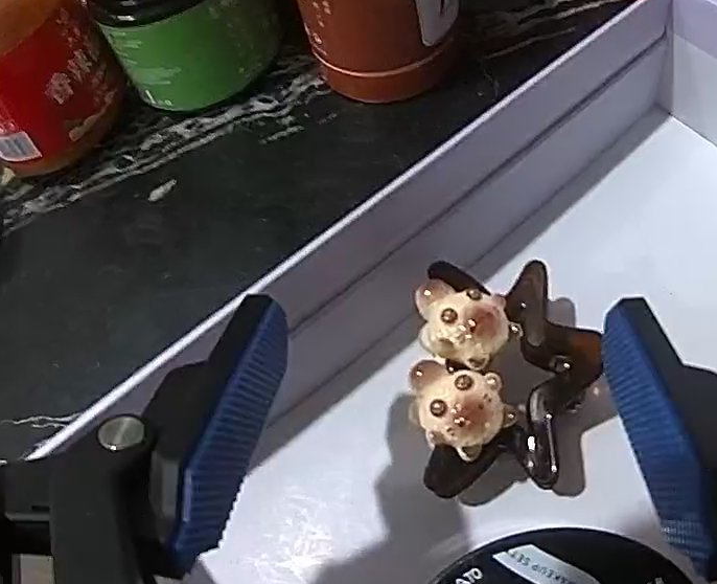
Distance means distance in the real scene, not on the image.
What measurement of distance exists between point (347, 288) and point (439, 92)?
0.351 feet

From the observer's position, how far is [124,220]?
235 mm

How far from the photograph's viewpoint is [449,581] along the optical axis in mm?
125

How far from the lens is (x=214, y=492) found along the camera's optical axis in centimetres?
8.7

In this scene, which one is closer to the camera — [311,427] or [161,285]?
[311,427]

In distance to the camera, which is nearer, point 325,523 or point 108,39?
point 325,523

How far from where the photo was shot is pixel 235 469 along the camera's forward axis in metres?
0.097

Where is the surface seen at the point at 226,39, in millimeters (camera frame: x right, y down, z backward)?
(-52, -92, -224)

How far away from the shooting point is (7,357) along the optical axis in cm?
21.9

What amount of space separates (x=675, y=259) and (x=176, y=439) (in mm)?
153

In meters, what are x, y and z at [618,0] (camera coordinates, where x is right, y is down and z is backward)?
(0.108, -0.119, -0.232)

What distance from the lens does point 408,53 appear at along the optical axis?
211 mm

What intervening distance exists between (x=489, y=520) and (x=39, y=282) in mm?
182

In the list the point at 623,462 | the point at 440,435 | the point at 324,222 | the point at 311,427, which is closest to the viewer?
the point at 440,435

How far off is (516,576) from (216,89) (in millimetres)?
200

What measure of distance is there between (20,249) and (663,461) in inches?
9.53

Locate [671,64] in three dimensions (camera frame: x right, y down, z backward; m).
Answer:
(0.101, -0.071, -0.180)

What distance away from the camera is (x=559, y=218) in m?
0.192

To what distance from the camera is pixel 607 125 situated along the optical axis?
183 millimetres

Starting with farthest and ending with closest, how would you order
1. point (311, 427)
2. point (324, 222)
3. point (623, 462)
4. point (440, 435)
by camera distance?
point (324, 222), point (311, 427), point (623, 462), point (440, 435)

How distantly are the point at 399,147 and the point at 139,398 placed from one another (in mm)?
131

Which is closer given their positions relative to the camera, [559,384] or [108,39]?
[559,384]

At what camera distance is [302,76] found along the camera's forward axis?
248mm
